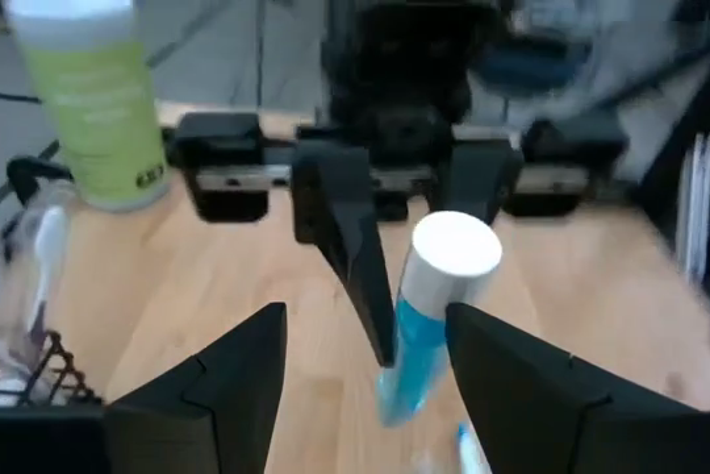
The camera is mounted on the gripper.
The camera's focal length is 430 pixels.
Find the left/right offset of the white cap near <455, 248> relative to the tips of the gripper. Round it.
Right 2 centimetres
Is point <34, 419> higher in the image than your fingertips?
No
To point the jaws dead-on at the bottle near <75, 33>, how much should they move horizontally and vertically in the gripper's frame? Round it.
Left 22 centimetres; up 10 centimetres
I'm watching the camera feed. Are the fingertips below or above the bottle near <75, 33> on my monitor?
Below
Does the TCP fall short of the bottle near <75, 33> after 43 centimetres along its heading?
No
